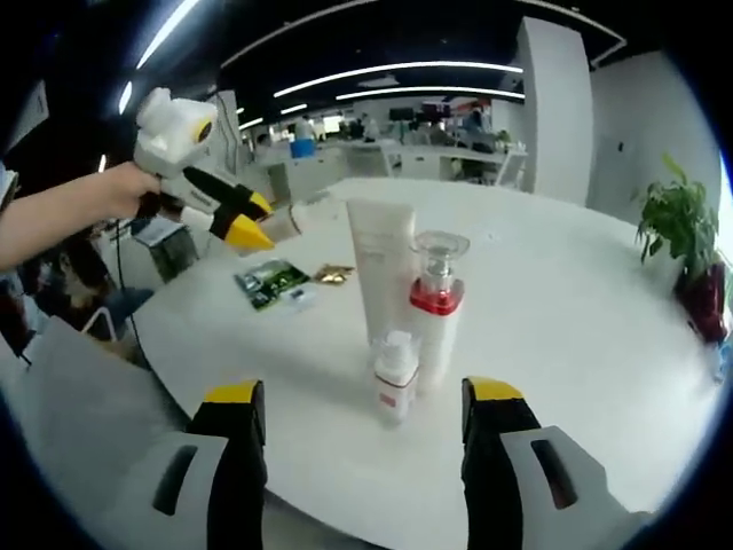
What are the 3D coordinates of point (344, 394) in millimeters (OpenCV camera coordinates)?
(-20, 131, 245)

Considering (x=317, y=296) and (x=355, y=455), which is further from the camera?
(x=317, y=296)

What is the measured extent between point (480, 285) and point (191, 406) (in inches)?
18.62

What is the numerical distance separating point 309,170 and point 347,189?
1.91m

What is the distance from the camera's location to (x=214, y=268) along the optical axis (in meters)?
0.53

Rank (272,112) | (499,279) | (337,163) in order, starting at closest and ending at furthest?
(499,279), (337,163), (272,112)

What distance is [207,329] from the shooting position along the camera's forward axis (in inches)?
13.69

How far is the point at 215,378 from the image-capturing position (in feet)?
0.87

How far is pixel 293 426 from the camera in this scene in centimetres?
21.2

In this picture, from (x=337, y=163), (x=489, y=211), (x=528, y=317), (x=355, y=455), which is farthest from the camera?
(x=337, y=163)

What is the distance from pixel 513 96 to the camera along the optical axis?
308.4cm

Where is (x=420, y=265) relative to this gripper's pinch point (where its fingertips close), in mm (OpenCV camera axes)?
(33, -63, 53)

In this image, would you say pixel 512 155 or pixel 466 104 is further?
pixel 466 104

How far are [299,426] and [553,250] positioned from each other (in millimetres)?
618

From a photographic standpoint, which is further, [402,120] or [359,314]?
[402,120]

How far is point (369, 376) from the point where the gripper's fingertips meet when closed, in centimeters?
14.7

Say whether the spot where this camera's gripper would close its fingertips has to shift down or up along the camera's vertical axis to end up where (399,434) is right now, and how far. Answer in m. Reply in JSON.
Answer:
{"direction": "down", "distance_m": 0.099}

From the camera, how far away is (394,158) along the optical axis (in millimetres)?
2245

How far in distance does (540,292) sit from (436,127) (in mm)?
4712

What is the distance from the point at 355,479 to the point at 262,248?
0.785 ft

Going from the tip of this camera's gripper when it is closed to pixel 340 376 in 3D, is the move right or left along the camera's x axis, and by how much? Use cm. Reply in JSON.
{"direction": "left", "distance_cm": 3.7}

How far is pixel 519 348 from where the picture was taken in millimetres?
258

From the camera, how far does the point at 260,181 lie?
315.9 centimetres

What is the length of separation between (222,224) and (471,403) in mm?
230

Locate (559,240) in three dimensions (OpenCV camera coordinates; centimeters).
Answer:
(53.0, -9.7, 49.0)

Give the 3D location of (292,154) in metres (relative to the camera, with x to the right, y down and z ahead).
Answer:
(-0.906, -1.583, 2.785)

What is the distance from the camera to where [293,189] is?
287.8cm
